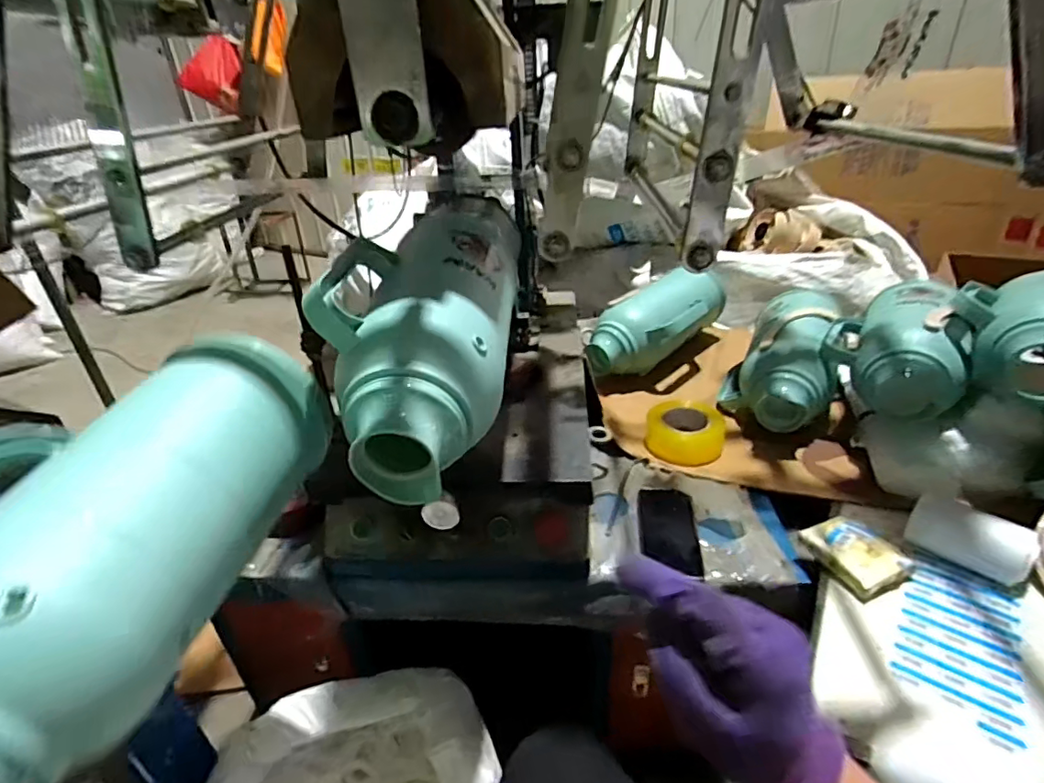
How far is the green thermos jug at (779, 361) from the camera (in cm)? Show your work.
Edges: (831, 296), (759, 426)
Actual span parallel to the image plane ≈ 27.4 cm
Span in pixels = √((831 - 759)² + (426 - 296)²) = 149 px
Focal length ≈ 550 px
Distance = focal length × actual span / span in pixels = 550 × 27.4 / 149 = 101.1 cm
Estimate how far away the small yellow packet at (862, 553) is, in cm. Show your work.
Edges: (823, 522), (895, 588)
Actual span parallel to the image plane ≈ 12.1 cm
Span in pixels = √((895 - 823)² + (588 - 522)²) = 98 px
Distance = focal length × actual span / span in pixels = 550 × 12.1 / 98 = 67.9 cm
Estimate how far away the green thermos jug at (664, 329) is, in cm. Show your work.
Edges: (590, 368), (716, 276)
Actual span parallel to the image plane ≈ 32.8 cm
Span in pixels = √((716 - 590)² + (368 - 276)²) = 156 px
Distance = focal length × actual span / span in pixels = 550 × 32.8 / 156 = 115.6 cm
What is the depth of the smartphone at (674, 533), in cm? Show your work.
Edges: (676, 489), (684, 574)
Actual span parallel to the image plane ≈ 12.1 cm
Span in pixels = √((684 - 676)² + (574 - 489)²) = 85 px
Distance = focal length × actual span / span in pixels = 550 × 12.1 / 85 = 78.3 cm
